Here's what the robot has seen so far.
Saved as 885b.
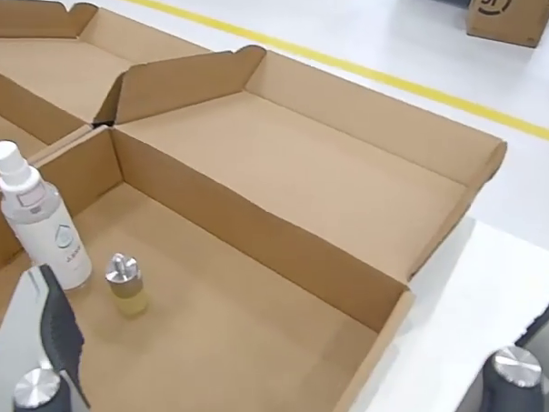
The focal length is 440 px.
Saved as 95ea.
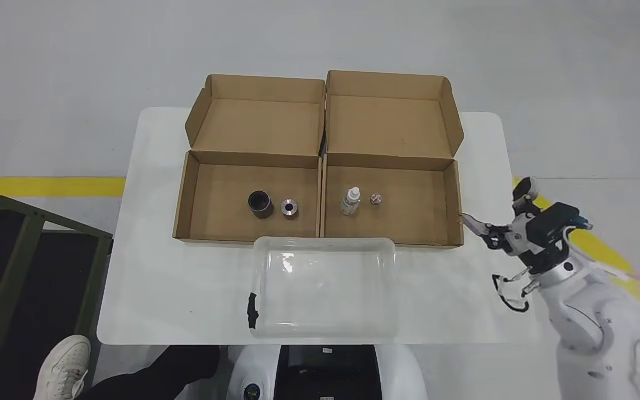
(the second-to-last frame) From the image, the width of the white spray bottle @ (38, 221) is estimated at four centimetres.
